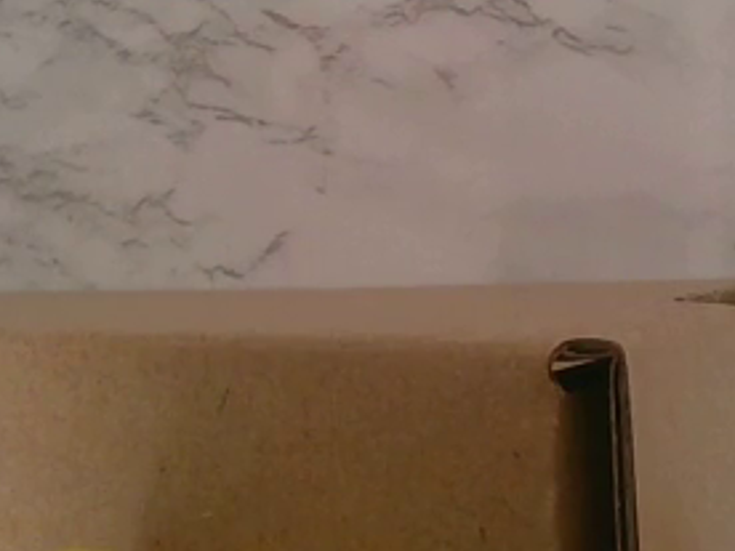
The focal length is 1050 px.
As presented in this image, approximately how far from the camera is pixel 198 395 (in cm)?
10.0

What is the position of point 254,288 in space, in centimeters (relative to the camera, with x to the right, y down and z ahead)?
(-3.0, 0.3, 28.3)

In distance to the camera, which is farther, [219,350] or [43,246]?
[43,246]

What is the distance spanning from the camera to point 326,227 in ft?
0.895

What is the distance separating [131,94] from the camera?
0.304 meters

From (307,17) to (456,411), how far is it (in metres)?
0.205

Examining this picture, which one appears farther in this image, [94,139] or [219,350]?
[94,139]

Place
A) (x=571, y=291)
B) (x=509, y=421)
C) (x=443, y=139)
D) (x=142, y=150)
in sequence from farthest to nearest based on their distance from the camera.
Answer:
(x=142, y=150), (x=443, y=139), (x=571, y=291), (x=509, y=421)

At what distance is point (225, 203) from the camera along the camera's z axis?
0.288m

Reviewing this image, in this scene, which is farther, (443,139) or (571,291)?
(443,139)

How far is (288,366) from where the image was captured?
9.6 cm

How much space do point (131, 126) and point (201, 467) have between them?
0.219 metres

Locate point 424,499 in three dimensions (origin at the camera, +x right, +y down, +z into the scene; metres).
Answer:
(0.005, 0.019, 0.089)

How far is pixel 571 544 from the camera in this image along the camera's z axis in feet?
0.276

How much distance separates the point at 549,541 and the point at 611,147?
16.6 centimetres

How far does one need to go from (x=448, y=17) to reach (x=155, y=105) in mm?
92

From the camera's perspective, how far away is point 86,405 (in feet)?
0.350

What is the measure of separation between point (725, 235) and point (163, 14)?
16.8cm

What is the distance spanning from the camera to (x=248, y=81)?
0.933 ft

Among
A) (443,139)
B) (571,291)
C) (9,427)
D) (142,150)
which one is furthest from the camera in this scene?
(142,150)

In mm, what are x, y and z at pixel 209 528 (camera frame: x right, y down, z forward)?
(-14, 23, 99)

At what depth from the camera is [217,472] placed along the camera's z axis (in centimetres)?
9.9
